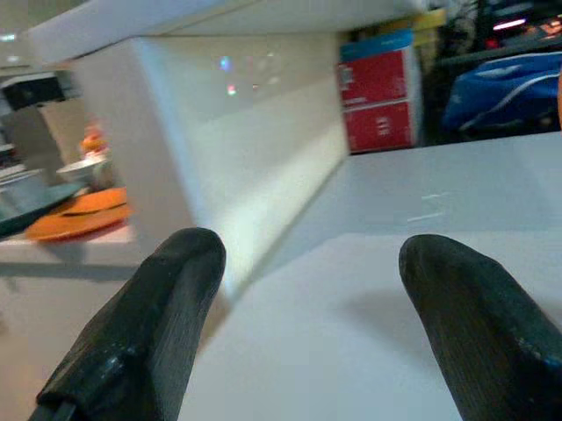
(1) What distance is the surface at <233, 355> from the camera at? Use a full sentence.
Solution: Looking through the camera, the surface at <233, 355> is about 31.7 cm away.
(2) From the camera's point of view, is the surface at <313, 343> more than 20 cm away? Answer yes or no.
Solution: yes
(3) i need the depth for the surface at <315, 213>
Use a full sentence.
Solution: The camera sees the surface at <315, 213> at a depth of 55.9 cm.
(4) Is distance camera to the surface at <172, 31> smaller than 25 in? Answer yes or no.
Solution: yes
